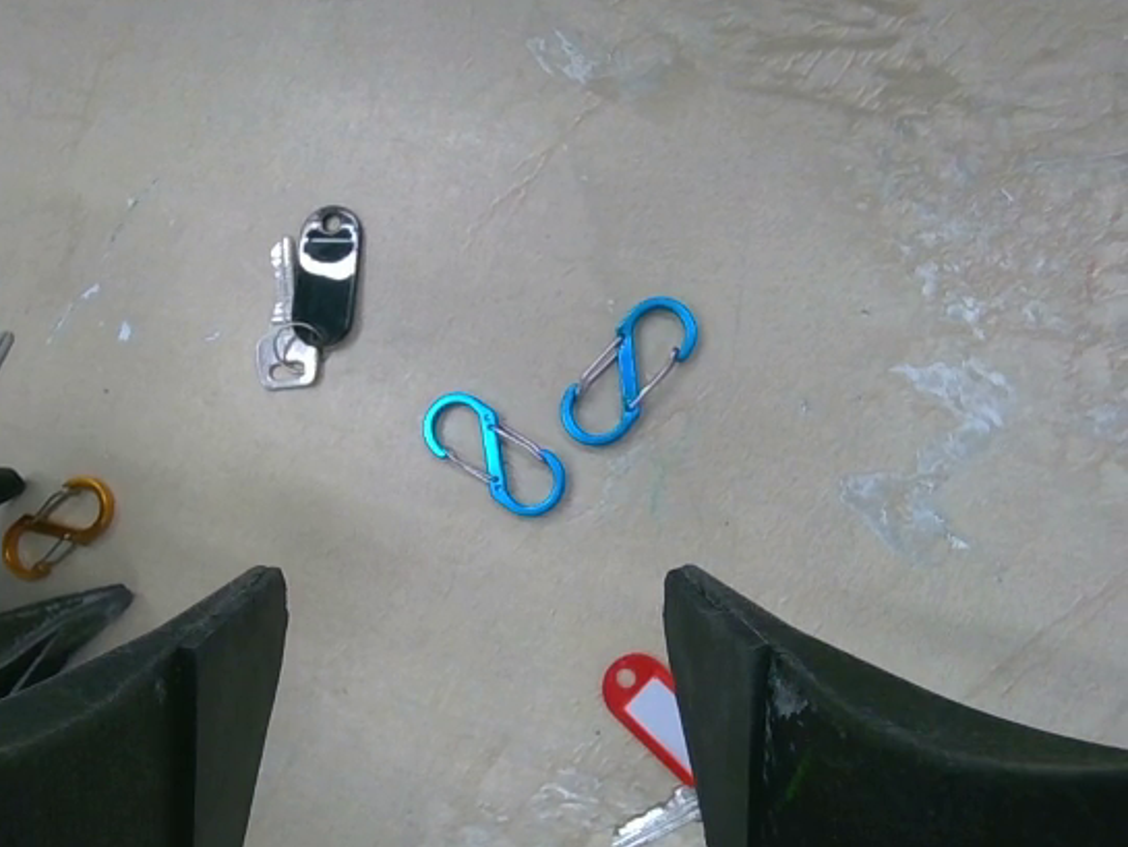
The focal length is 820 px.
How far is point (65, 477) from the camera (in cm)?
30.6
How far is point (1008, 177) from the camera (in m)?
0.23
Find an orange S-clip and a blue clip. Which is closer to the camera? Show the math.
Orange S-clip: pixel (36, 522), depth ≈ 30.7 cm
Blue clip: pixel (619, 353), depth ≈ 25.0 cm
Comparison: 25.0 < 30.7
Closer to the camera: blue clip
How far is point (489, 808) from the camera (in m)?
0.27
